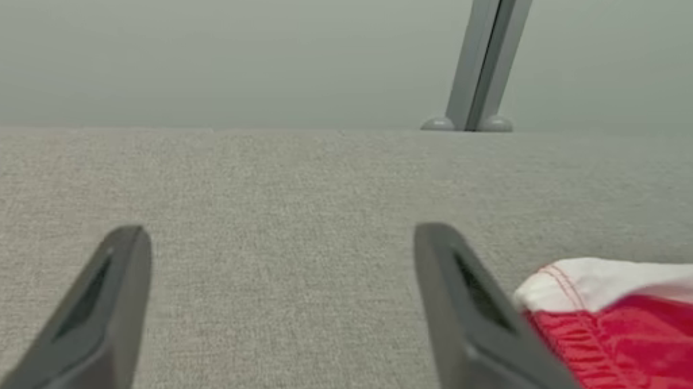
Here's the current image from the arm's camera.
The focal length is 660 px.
<question>From the camera, how far is the surface at <203, 29>? Report lengths in inches.</question>
<answer>25.6 inches</answer>
<question>From the camera, how far is the surface at <80, 96>? Report lengths in inches.</question>
<answer>26.1 inches</answer>
<question>From the camera, how far is the surface at <287, 241>? Report lengths in inches.</question>
<answer>11.9 inches</answer>
<question>From the camera, how far is the surface at <503, 112>? Report lengths in inches.</question>
<answer>30.9 inches</answer>
<question>From the camera, how far is the surface at <293, 377>? Report lengths in inches.</question>
<answer>9.2 inches</answer>
<question>From the camera, how far is the surface at <399, 16>? Report lengths in inches.</question>
<answer>26.9 inches</answer>
<question>Determine whether the surface at <547, 181> is positioned at a distance of less than 8 inches from the camera. Yes or no?</question>
<answer>no</answer>
<question>Report the point-to-point distance between the surface at <399, 16> and the surface at <547, 181>. Report lengths in inches.</question>
<answer>13.7 inches</answer>
